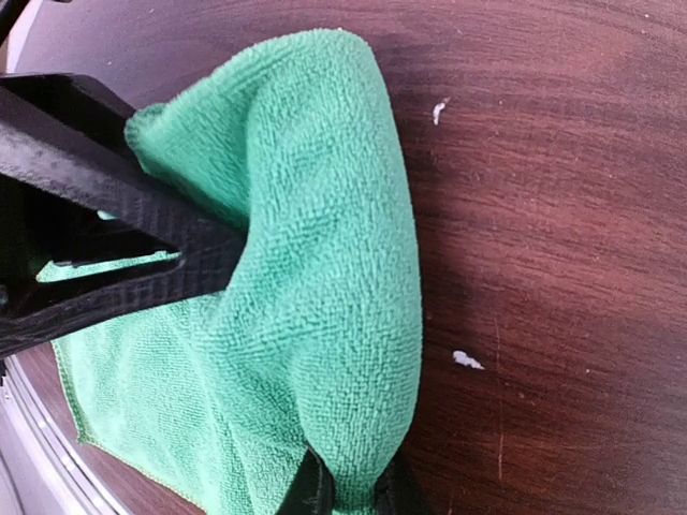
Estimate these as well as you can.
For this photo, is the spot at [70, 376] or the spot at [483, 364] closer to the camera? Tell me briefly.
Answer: The spot at [483, 364], it seems.
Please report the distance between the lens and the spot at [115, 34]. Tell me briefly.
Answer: The camera is 188 millimeters from the spot at [115, 34].
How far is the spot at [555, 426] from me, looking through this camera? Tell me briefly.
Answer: Maybe 79 millimeters.
